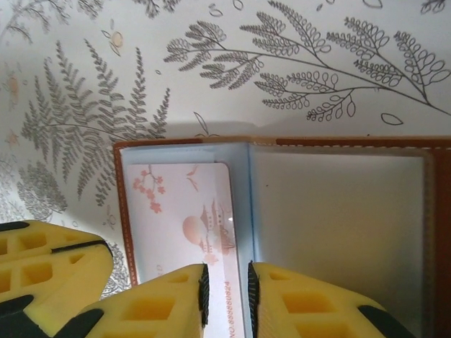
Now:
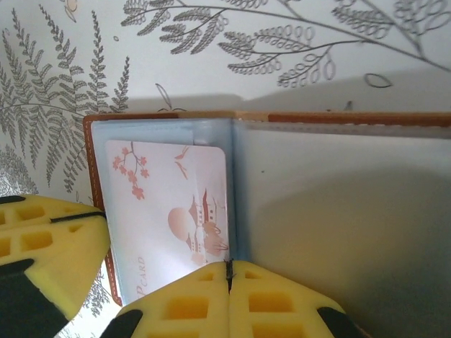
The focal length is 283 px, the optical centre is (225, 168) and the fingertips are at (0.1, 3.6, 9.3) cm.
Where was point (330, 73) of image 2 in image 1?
[351, 111]
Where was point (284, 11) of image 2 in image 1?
[314, 60]
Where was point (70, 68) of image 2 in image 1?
[110, 94]
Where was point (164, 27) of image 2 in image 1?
[205, 65]
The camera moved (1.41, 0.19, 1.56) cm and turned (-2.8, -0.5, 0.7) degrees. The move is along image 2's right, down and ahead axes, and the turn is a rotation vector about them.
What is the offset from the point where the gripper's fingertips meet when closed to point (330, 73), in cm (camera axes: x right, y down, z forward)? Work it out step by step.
Match in image 1: (351, 111)
Lens distortion: small
Corrected for the turn = (351, 111) rotated by (2.8, 0.5, -0.7) degrees = (355, 95)
Disparity in x = 355 - 330 = 25 px
Pixels from centre = 355 - 225 = 130 px
Depth = (focal length * move right - pixels from centre * move ahead) / disparity = (283 * 1.41 - 130 * 1.56) / 25 = (399.03 - 202.8) / 25 = 196.23 / 25 = 7.8 cm
Right of the camera = (x - centre x) * depth / focal length = (330 - 225) * 7.8 / 283 = 2.9 cm
Down from the camera = (y - centre y) * depth / focal length = (73 - 168) * 7.8 / 283 = -2.6 cm
From the fingertips = (right, down, depth) - fingertips = (2.9, -2.6, 7.8) - (0.1, 3.6, 9.3) = (2.8, -6.2, -1.5) cm
Would the fingertips close on that exact spot? no
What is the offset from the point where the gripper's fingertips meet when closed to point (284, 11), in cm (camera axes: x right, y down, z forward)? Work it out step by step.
Match in image 1: (314, 60)
Lens distortion: small
Corrected for the turn = (314, 60) rotated by (2.8, 0.5, -0.7) degrees = (317, 42)
Disparity in x = 317 - 284 = 33 px
Pixels from centre = 317 - 225 = 92 px
Depth = (focal length * move right - pixels from centre * move ahead) / disparity = (283 * 1.41 - 92 * 1.56) / 33 = (399.03 - 143.52) / 33 = 255.51 / 33 = 7.7 cm
Right of the camera = (x - centre x) * depth / focal length = (284 - 225) * 7.7 / 283 = 1.6 cm
Down from the camera = (y - centre y) * depth / focal length = (11 - 168) * 7.7 / 283 = -4.3 cm
From the fingertips = (right, down, depth) - fingertips = (1.6, -4.3, 7.7) - (0.1, 3.6, 9.3) = (1.5, -7.9, -1.6) cm
Would the fingertips close on that exact spot? no
